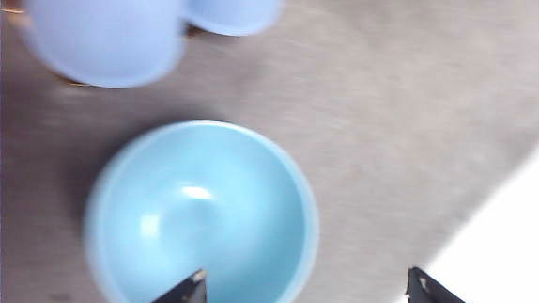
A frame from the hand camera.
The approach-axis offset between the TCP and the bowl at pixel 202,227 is 5.9 in.
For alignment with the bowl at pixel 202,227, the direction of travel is left.
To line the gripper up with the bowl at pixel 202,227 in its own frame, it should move 2.8 in to the left and 2.3 in down.
